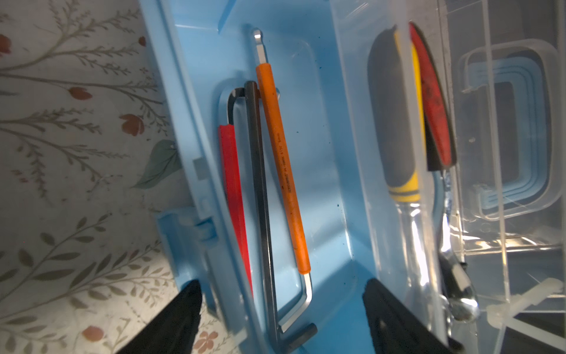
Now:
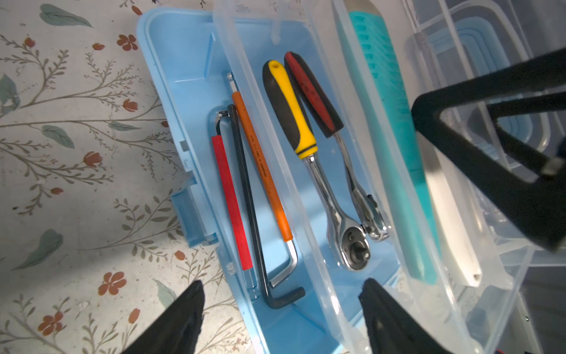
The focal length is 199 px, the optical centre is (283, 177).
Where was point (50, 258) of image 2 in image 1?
out of view
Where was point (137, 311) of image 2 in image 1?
out of view
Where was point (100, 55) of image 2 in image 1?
out of view
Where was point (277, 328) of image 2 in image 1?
out of view
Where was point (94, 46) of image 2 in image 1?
out of view
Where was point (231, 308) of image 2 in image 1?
out of view
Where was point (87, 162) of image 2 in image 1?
out of view
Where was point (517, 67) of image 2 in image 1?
moved
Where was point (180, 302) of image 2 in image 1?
on the gripper
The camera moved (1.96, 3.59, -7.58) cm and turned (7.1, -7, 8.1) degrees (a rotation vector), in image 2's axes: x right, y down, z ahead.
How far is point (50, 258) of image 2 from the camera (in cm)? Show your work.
Same point in image 1: out of view, so can't triangulate
Depth by eye ≈ 14.3 cm
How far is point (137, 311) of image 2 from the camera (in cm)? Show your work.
Same point in image 1: out of view, so can't triangulate
Depth by eye ≈ 15.9 cm
